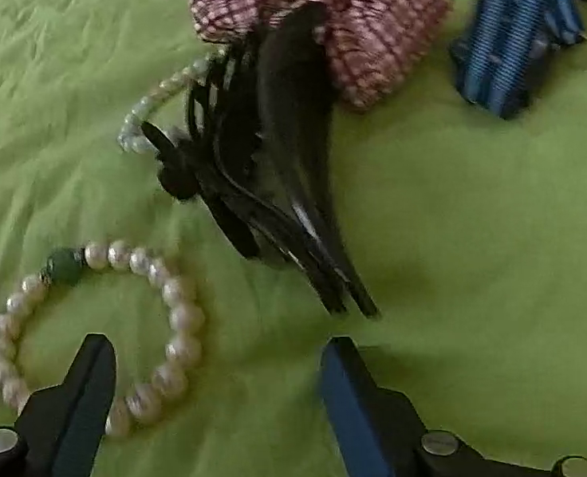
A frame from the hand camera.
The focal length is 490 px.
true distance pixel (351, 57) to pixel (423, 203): 0.053 metres
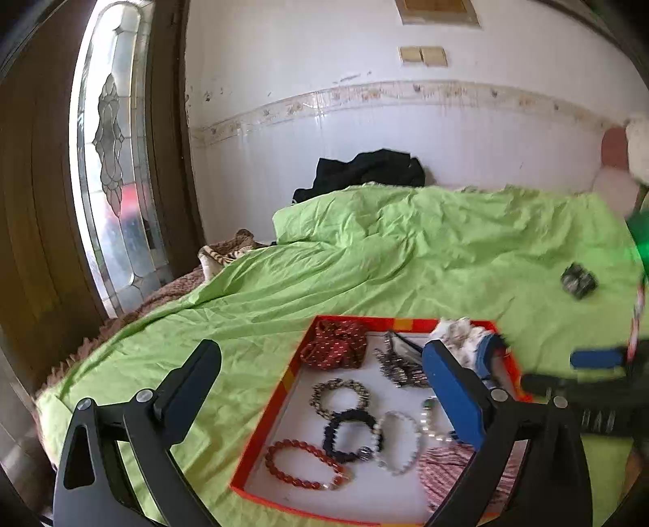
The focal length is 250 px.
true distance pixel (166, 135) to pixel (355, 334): 1.100 metres
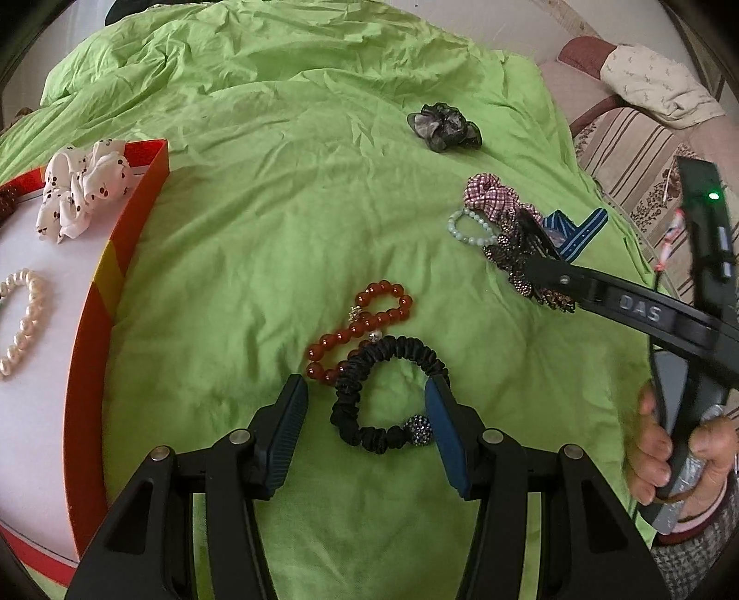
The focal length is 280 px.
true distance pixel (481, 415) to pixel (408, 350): 0.050 metres
